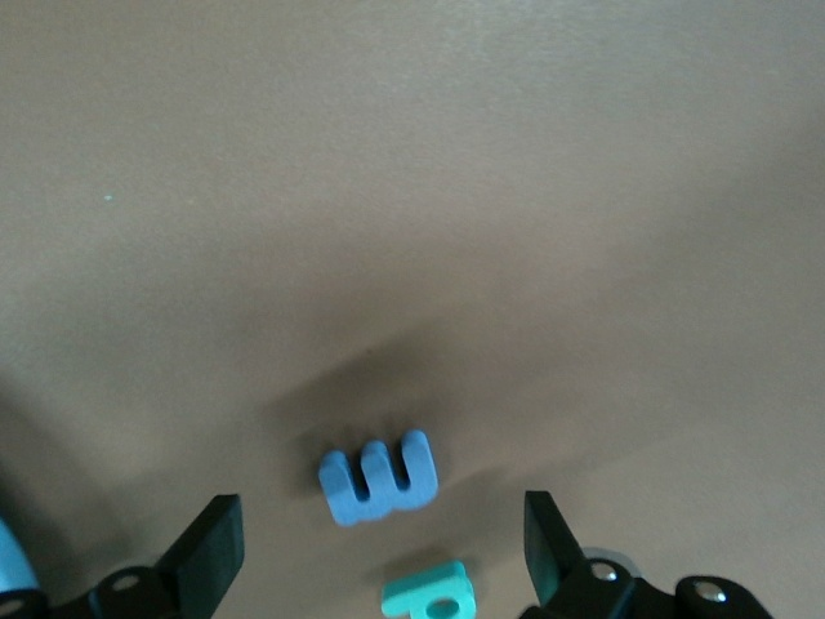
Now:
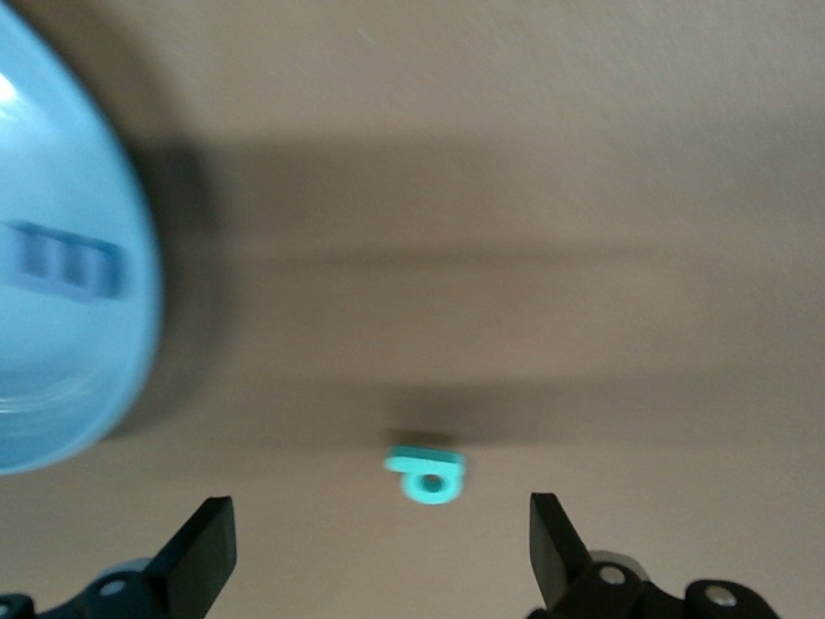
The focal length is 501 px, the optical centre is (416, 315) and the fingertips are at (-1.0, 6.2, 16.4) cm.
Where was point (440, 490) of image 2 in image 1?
[455, 612]
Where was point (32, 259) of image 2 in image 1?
out of view
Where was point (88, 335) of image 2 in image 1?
out of view
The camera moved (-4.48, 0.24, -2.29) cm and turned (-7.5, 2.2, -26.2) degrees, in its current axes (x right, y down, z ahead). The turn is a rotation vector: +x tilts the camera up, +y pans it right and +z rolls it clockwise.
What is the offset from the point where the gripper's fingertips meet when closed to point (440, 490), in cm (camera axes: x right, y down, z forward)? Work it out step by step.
In image 1: (455, 612)
Lens distortion: small
Corrected for the turn = (455, 612) rotated by (7.5, -2.2, 26.2) degrees = (322, 516)
Shift in x = 322 - 440 = -118 px
Pixels from centre = 322 - 416 = -94 px
Depth = (focal length · move right - pixels from centre · move ahead) / shift = (501 · (-4.48) - (-94) · (-2.29)) / (-118) = (-2244.48 - 215.26) / (-118) = -2459.74 / (-118) = 20.8 cm
Right of the camera = (x - centre x) · depth / focal length = (440 - 416) · 20.8 / 501 = 1.0 cm
Down from the camera = (y - centre y) · depth / focal length = (490 - 315) · 20.8 / 501 = 7.3 cm
From the fingertips = (right, down, depth) - fingertips = (1.0, 7.3, 20.8) - (-1.0, 6.2, 16.4) = (2.0, 1.1, 4.4) cm
Is that point where the fingertips would close? no
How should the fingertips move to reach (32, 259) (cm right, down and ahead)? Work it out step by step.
In image 1: out of view, so can't triangulate
Depth ≈ 18.1 cm
Right of the camera = (x - centre x) · depth / focal length = (32 - 416) · 18.1 / 501 = -13.9 cm
Down from the camera = (y - centre y) · depth / focal length = (259 - 315) · 18.1 / 501 = -2.0 cm
From the fingertips = (right, down, depth) - fingertips = (-13.9, -2.0, 18.1) - (-1.0, 6.2, 16.4) = (-12.9, -8.2, 1.7) cm
Is that point where the fingertips would close? no
